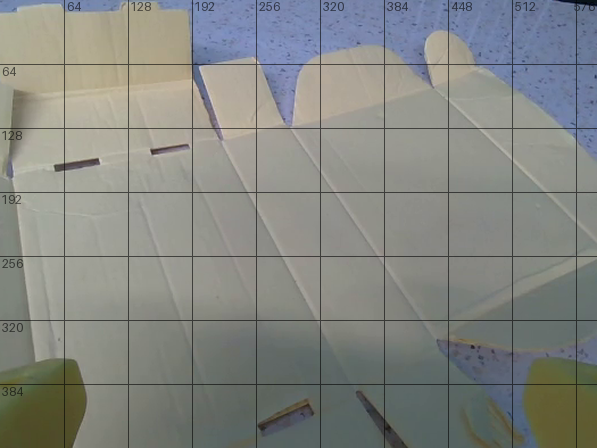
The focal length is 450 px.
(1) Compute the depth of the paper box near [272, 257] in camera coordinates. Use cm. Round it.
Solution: 20
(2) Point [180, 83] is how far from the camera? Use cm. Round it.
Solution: 27
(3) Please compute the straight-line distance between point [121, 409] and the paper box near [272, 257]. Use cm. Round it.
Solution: 8
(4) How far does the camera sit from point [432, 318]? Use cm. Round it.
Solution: 19
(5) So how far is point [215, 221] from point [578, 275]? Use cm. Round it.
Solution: 17
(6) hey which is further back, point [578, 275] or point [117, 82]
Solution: point [117, 82]
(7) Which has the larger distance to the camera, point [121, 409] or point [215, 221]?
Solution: point [215, 221]
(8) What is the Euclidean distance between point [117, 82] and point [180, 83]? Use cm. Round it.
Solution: 4
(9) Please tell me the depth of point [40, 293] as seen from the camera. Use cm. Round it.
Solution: 18
